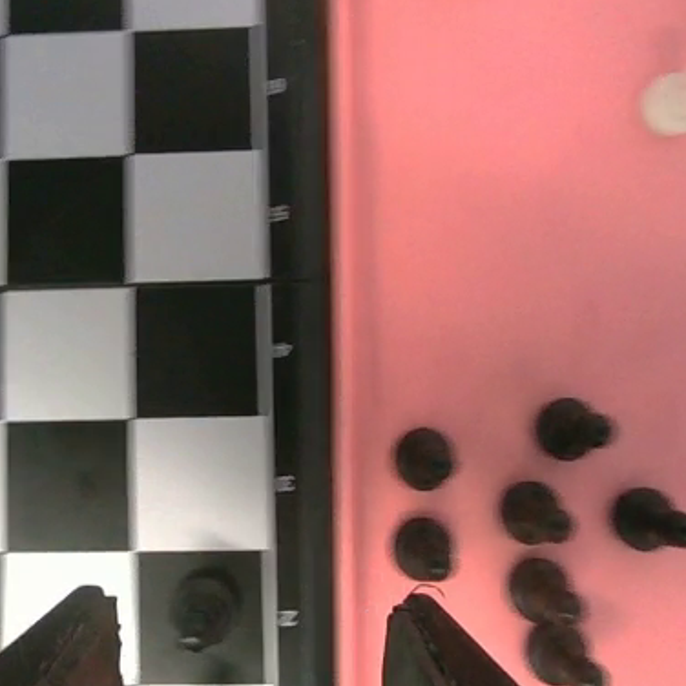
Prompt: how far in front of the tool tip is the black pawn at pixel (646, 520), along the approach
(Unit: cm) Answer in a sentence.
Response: In the gripper's forward direction, the gap from the tips to the black pawn at pixel (646, 520) measures 6.6 centimeters.

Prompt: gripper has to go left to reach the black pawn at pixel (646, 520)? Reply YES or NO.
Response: NO

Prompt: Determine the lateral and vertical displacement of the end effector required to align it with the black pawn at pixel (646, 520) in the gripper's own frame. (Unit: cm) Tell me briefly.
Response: The gripper should go 9.0 centimeters right and 3.1 centimeters down.

